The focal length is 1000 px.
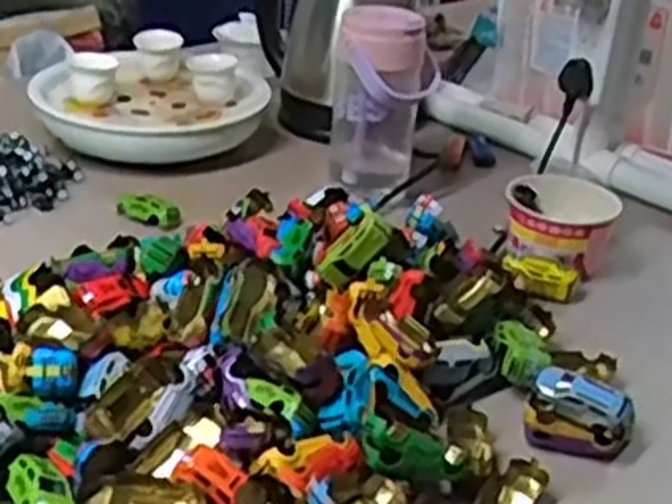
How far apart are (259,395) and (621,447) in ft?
0.78

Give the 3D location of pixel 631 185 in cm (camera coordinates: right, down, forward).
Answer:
(28.8, -6.5, 97.3)

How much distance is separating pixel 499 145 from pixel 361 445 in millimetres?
577

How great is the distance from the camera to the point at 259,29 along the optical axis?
120.3cm

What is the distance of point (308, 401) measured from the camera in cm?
60.0

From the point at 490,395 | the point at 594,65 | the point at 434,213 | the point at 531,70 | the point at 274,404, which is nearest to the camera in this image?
the point at 274,404

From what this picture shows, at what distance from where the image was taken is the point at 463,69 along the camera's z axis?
129.5 centimetres

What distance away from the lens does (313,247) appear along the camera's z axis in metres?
0.78

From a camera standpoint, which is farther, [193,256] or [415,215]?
[415,215]

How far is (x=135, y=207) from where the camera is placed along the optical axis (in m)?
0.91

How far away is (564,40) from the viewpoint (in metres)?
1.02

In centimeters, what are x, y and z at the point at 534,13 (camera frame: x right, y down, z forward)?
(21.7, -26.1, 108.7)

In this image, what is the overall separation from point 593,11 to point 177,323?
0.49m

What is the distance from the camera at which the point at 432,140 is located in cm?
114.3

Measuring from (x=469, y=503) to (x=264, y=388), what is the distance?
0.470ft

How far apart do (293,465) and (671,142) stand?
624mm

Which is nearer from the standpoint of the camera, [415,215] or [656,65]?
[415,215]

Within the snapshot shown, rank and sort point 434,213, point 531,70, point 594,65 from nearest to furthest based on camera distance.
point 434,213 → point 594,65 → point 531,70

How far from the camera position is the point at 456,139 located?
1115 mm

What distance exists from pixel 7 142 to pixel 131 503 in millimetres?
532

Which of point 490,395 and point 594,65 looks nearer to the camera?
point 490,395

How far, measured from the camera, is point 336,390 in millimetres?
606

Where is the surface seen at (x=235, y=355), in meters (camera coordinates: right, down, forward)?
(-0.064, 0.066, 0.641)
